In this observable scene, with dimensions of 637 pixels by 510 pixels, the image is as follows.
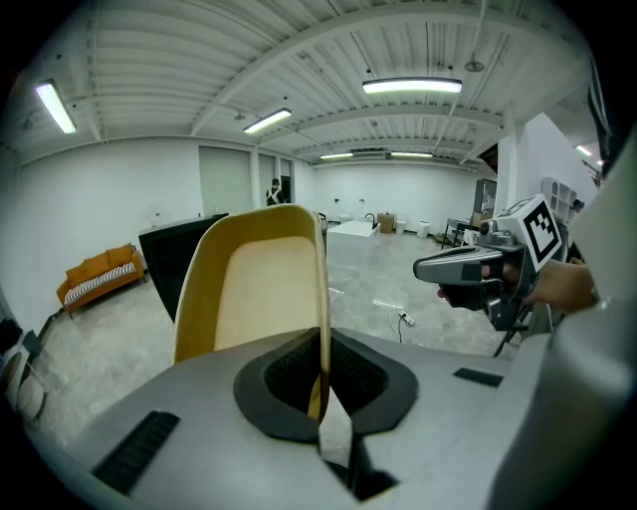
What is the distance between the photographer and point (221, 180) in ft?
11.06

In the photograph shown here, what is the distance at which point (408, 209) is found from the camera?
4744 millimetres

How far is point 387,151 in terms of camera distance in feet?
13.36

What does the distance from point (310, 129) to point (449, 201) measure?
4808 mm

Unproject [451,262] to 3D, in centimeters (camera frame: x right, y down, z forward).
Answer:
(15.4, 1.0, 14.1)

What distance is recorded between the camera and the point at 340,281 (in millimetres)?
2127

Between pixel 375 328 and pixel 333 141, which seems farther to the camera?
pixel 333 141

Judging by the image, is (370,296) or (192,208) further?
(192,208)

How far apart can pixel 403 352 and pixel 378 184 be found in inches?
234.81

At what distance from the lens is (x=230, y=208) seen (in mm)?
3788

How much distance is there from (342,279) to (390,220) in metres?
3.82

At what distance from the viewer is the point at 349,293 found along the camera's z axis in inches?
72.64

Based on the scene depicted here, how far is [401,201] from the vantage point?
4.78 metres

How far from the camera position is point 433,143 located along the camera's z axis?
2.82 meters

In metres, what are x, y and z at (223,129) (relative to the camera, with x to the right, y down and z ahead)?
(-2.300, -2.990, 2.646)

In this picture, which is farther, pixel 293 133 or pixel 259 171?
pixel 259 171

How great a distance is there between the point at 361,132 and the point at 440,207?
11.444ft

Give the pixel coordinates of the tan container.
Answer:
(261,280)
